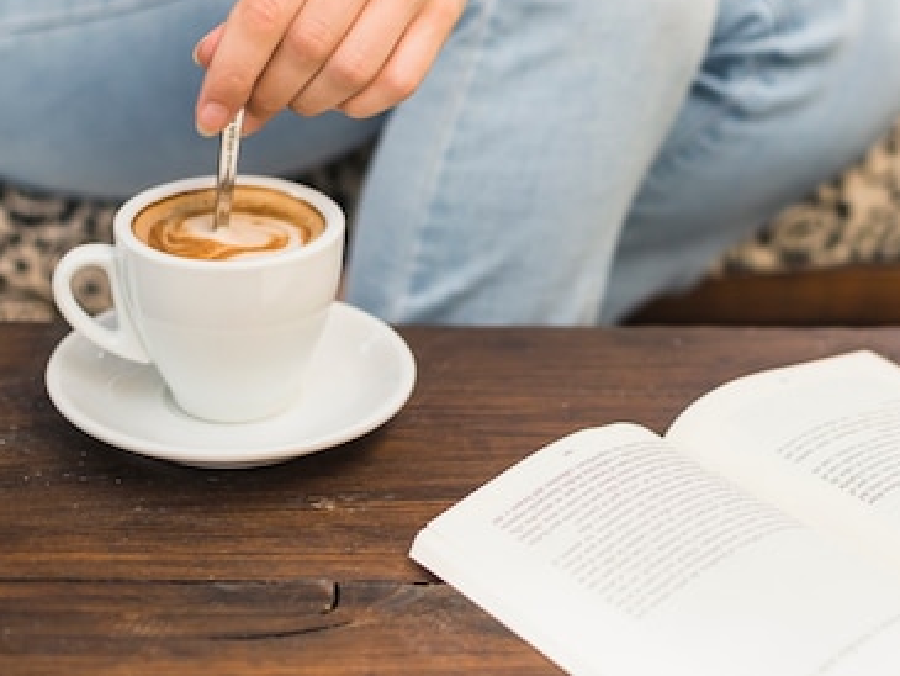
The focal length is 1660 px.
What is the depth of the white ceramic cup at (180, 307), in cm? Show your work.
Edges: (52, 285), (340, 285)
Physical size: about 11.1 cm
Apparent size = 340 - 52 = 288 px
Depth = focal length * physical size / apparent size = 1660 * 11.1 / 288 = 64.0 cm
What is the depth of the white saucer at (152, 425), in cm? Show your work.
Edges: (55, 409), (416, 373)
Physical size: about 14.6 cm
Apparent size = sqrt((416 - 55)^2 + (409 - 373)^2) = 363 px
Depth = focal length * physical size / apparent size = 1660 * 14.6 / 363 = 66.8 cm
